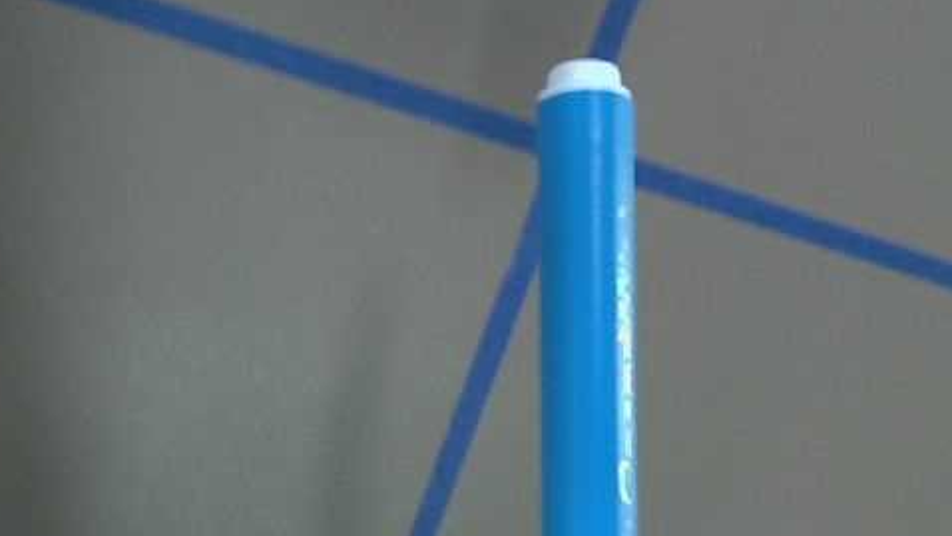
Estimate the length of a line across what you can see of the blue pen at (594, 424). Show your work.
Real span ≈ 1.4 cm
Edges: (541, 425), (637, 424)
Apparent span = √((637 − 541)² + (425 − 424)²) = 96 px
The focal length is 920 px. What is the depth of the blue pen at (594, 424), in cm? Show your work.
Distance from the camera = focal length × real span ÷ apparent span = 920 × 1.4 ÷ 96 = 13.4 cm
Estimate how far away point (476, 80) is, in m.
0.29
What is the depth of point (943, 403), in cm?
37.7
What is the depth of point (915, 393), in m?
0.37
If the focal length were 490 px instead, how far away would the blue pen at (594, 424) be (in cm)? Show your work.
Distance from the camera = focal length × real span ÷ apparent span = 490 × 1.4 ÷ 96 = 7.1 cm
